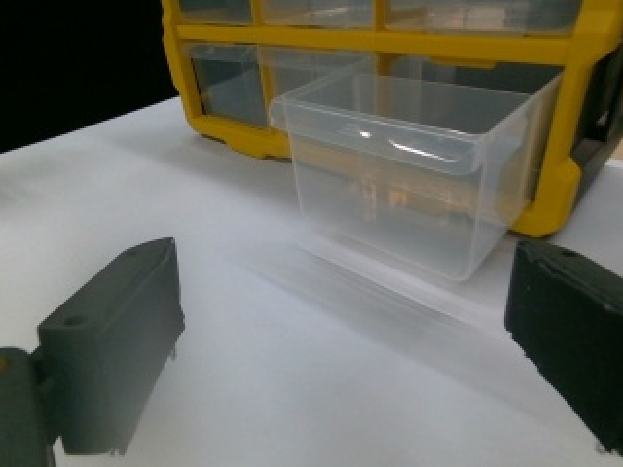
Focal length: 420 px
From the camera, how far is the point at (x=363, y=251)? It's about 27.5cm away.
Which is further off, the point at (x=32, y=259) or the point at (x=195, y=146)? Looks like the point at (x=195, y=146).
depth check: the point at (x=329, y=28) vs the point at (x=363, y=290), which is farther The point at (x=329, y=28), I'd say.
